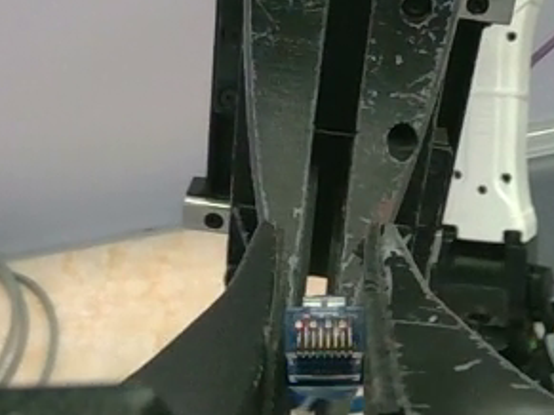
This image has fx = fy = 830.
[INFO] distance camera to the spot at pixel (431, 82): 8 inches
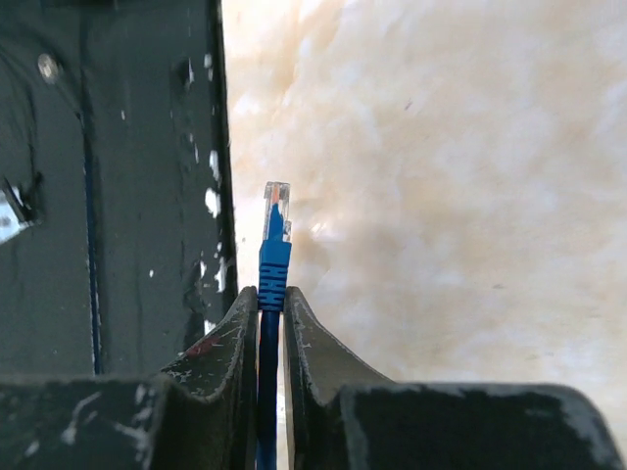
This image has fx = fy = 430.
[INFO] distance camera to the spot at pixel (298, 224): 7 inches
